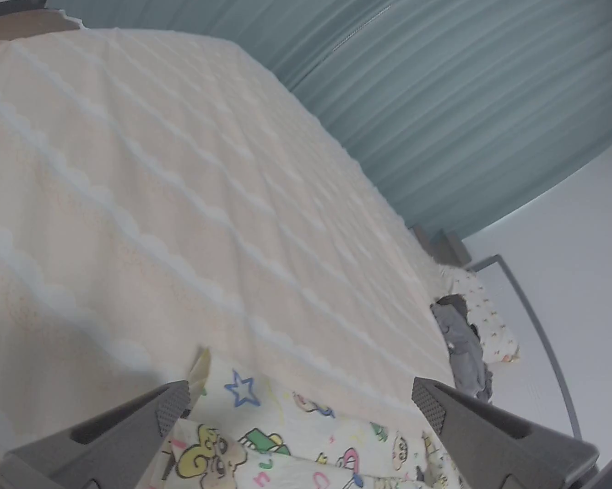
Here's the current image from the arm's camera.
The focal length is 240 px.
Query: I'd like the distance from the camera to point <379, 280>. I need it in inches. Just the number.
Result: 19.8
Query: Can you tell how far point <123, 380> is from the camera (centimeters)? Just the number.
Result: 10.0
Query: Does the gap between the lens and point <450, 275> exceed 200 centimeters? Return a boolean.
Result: False
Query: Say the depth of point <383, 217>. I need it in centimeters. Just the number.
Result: 90.8
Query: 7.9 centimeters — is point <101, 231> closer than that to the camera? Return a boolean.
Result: False
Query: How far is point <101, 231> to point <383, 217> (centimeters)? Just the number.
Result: 89.9
